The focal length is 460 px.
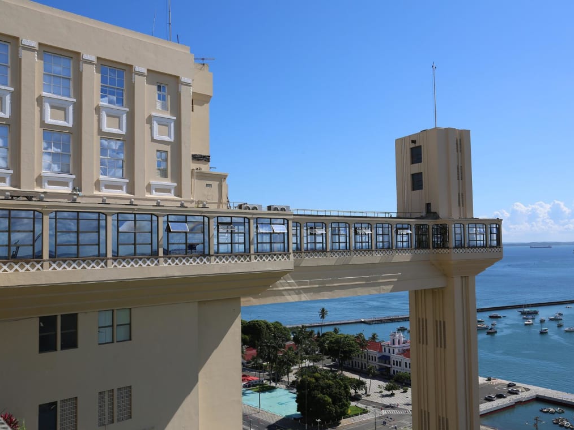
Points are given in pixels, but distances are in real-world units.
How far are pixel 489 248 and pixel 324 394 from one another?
42.8m

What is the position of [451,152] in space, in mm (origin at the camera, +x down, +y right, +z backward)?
(-3990, 10519, -28728)

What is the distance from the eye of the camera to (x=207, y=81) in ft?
70.1

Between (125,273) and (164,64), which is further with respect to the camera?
(164,64)

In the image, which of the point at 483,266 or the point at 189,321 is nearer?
the point at 189,321

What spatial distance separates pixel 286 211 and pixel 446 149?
13.9 m

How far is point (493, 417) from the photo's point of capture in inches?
2760

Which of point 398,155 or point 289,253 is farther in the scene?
point 398,155

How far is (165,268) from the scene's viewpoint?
51.9 ft

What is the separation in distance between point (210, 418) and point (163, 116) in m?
12.6

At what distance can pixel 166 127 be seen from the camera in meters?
18.6

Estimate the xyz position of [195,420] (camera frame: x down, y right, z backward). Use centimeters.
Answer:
(817, -363, -1816)

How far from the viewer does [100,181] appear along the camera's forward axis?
16888mm

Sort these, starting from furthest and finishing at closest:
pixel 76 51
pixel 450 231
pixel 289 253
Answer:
pixel 450 231, pixel 289 253, pixel 76 51

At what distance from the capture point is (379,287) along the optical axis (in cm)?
2521

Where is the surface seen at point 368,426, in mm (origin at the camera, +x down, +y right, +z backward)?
(30341, 11720, -64942)

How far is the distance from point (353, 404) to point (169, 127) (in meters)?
69.2

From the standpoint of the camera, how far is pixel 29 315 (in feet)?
48.3

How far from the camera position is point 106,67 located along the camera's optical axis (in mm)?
17404

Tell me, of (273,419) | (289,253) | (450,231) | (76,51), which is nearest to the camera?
(76,51)

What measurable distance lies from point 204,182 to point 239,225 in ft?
12.3

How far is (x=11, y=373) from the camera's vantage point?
14.6 m

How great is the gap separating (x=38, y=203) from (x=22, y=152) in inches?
118
